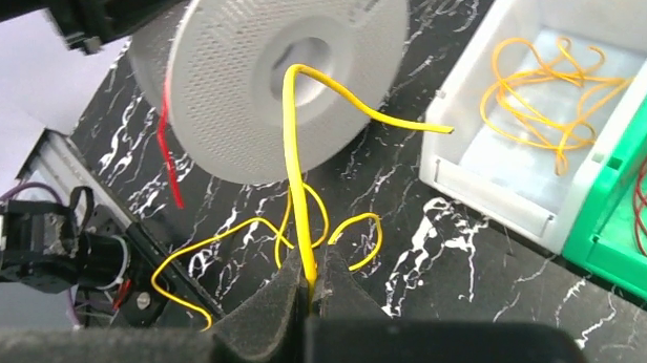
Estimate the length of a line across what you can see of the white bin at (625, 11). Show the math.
Actual span ≈ 12.1 cm
Opposite edges: (477, 29), (631, 118)
Span in pixels = √((631 - 477)² + (118 - 29)²) = 178 px
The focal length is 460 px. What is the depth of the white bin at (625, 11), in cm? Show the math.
Distance = focal length · actual span / span in pixels = 460 · 12.1 / 178 = 31.3 cm
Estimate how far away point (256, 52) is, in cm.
28.6
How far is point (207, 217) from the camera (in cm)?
51.6
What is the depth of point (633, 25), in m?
0.321
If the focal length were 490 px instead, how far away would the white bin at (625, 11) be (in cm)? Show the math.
Distance = focal length · actual span / span in pixels = 490 · 12.1 / 178 = 33.3 cm
